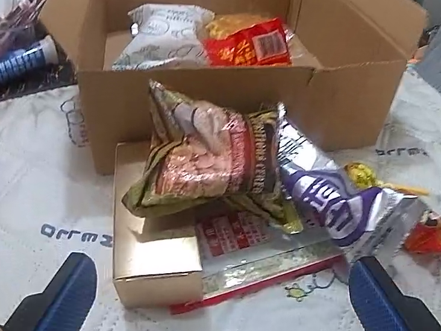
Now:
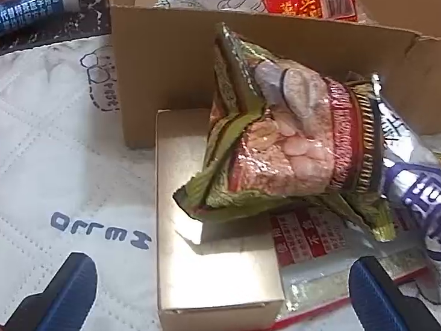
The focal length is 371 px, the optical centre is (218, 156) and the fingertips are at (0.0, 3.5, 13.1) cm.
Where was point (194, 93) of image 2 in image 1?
[145, 129]
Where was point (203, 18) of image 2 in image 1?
[140, 75]
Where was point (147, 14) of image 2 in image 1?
[101, 75]
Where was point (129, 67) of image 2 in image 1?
[93, 113]
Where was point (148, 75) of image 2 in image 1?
[109, 117]
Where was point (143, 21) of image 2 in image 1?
[99, 80]
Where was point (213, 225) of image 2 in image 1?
[150, 220]
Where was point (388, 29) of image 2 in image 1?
[292, 66]
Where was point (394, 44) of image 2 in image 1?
[295, 78]
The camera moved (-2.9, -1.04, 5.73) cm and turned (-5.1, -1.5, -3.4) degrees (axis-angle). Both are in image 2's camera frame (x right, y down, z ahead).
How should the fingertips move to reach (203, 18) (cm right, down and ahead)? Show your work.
Match in image 1: (140, 75)
Lens distortion: small
Corrected for the turn = (140, 75) rotated by (5.1, 1.5, 3.4) degrees = (154, 36)
Parallax in x = 154 - 203 = -49 px
Pixels from centre = 154 - 218 = -64 px
Depth = (focal length × move right - pixels from centre × move ahead) / parallax = (371 × (-2.9) - (-64) × 5.73) / (-49) = (-1075.9 - (-366.72)) / (-49) = -709.18 / (-49) = 14.5 cm
Right of the camera ≈ -0.6 cm
Down from the camera ≈ -5.7 cm
From the fingertips = (right, down, depth) - fingertips = (-0.6, -5.7, 14.5) - (0.0, 3.5, 13.1) = (-0.6, -9.2, 1.4) cm
Between the fingers? no
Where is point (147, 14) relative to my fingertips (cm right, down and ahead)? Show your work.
Match in image 1: (101, 75)
Lens distortion: too large to triangulate
Depth ≈ 14.1 cm
Right of the camera ≈ -2.9 cm
Down from the camera ≈ -5.8 cm
From the fingertips = (right, down, depth) - fingertips = (-2.9, -5.8, 14.1) - (0.0, 3.5, 13.1) = (-2.9, -9.3, 1.0) cm
Between the fingers? no
